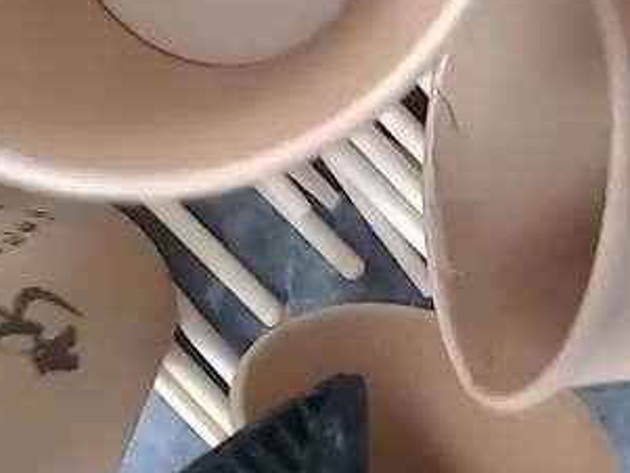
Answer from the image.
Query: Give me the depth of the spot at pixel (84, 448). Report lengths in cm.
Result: Approximately 15.3cm.
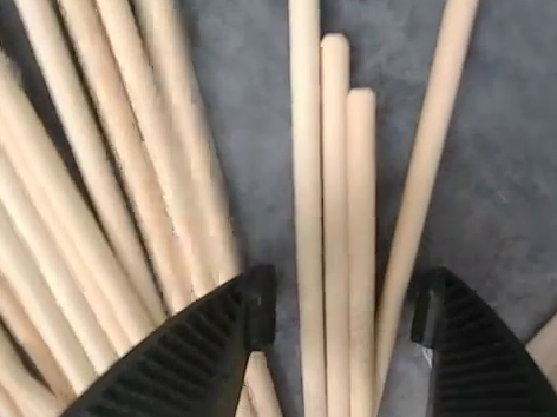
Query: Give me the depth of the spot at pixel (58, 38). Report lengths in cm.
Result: Approximately 10.7cm.
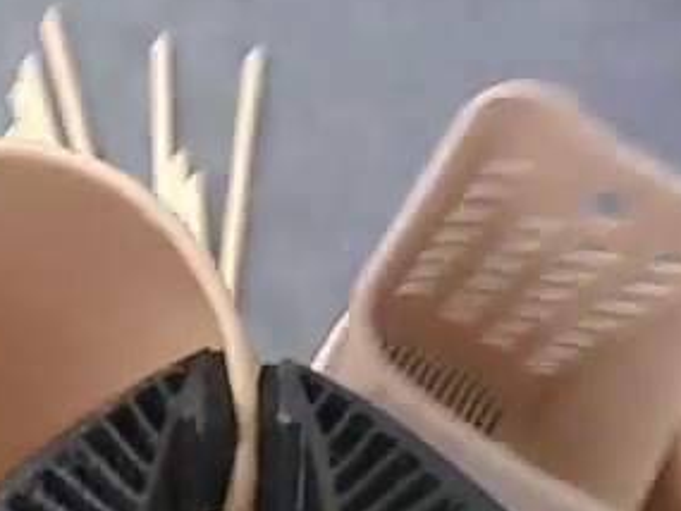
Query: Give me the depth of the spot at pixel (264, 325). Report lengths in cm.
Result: Approximately 37.6cm.
